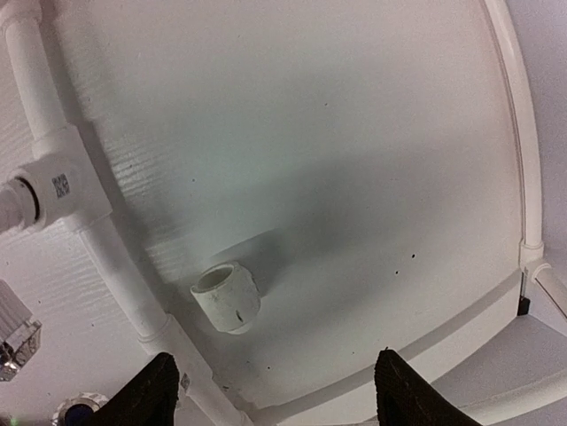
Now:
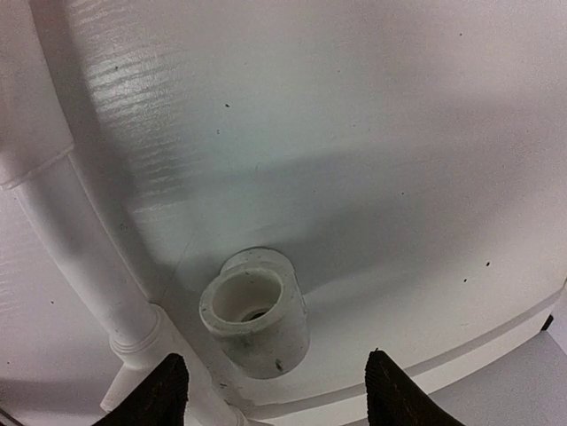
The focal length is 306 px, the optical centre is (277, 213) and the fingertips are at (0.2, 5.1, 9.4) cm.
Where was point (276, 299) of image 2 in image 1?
[230, 273]
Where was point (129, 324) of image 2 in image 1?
[150, 318]
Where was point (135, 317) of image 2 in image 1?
[153, 314]
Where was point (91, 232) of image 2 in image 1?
[124, 257]
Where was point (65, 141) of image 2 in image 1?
[107, 207]
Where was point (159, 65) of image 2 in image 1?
[154, 163]
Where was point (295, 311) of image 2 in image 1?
[242, 280]
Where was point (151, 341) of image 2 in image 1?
[164, 331]
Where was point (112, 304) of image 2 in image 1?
[139, 302]
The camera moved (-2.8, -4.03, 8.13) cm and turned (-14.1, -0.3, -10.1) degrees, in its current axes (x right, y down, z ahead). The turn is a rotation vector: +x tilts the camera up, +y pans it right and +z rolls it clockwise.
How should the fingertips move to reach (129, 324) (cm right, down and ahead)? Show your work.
In image 1: (150, 318)
Lens distortion: large, but it mostly cancels out here
Corrected for the turn = (150, 318) rotated by (14.1, 0.3, 10.1) degrees = (148, 217)
Shift in y = 217 - 324 = -107 px
Pixels from centre = 217 - 213 = 4 px
Depth = (focal length * move down - pixels from centre * move ahead) / shift = (306 * (-4.03) - 4 * 8.13) / (-107) = (-1233.18 - 32.52) / (-107) = -1265.7 / (-107) = 11.8 cm
Right of the camera ~ -6.5 cm
Down from the camera ~ 4.9 cm
Offset = (right, down, depth) - fingertips = (-6.5, 4.9, 11.8) - (0.2, 5.1, 9.4) = (-6.7, -0.2, 2.4) cm
Between the fingers? no
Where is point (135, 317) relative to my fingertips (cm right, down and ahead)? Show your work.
In image 1: (153, 314)
Lens distortion: large, but it mostly cancels out here
Corrected for the turn = (153, 314) rotated by (14.1, 0.3, 10.1) degrees = (151, 214)
Shift in y = 214 - 317 = -103 px
Pixels from centre = 214 - 213 = 1 px
Depth = (focal length * move down - pixels from centre * move ahead) / shift = (306 * (-4.03) - 1 * 8.13) / (-103) = (-1233.18 - 8.13) / (-103) = -1241.31 / (-103) = 12.1 cm
Right of the camera ~ -6.4 cm
Down from the camera ~ 4.6 cm
Offset = (right, down, depth) - fingertips = (-6.4, 4.6, 12.1) - (0.2, 5.1, 9.4) = (-6.6, -0.5, 2.7) cm
Between the fingers? no
